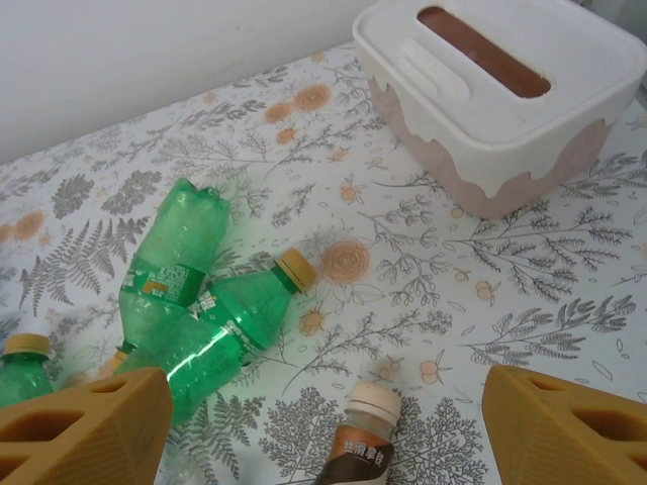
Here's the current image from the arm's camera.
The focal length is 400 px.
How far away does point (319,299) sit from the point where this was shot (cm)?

31.3

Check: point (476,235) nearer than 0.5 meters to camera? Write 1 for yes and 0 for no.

1

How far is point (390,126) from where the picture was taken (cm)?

36.5

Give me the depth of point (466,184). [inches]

10.7

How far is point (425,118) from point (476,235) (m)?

0.097

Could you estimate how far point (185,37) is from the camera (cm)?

48.1

